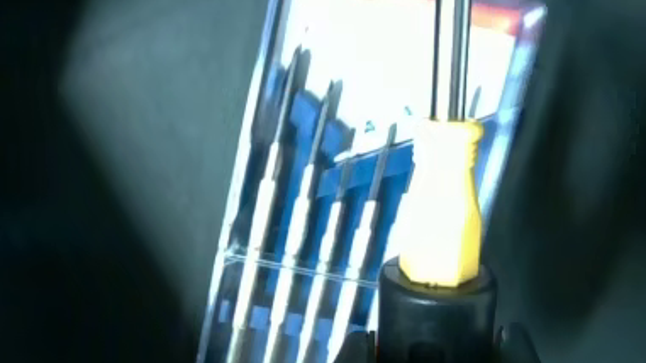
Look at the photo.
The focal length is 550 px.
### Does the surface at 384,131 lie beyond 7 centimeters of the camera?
Yes

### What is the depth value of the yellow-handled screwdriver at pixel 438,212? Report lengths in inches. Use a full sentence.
Along the camera's viewing axis, the yellow-handled screwdriver at pixel 438,212 is 3.1 inches out.

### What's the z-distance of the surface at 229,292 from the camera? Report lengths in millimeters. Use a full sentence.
Measured from the camera, the surface at 229,292 is 172 millimeters away.

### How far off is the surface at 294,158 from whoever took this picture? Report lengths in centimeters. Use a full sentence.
Relative to the camera, the surface at 294,158 sits at a depth of 16.3 centimeters.

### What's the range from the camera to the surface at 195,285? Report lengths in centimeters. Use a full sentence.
The range from the camera to the surface at 195,285 is 17.3 centimeters.

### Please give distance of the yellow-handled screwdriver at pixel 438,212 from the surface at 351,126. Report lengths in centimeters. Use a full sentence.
Between the yellow-handled screwdriver at pixel 438,212 and the surface at 351,126, the distance is 8.4 centimeters.

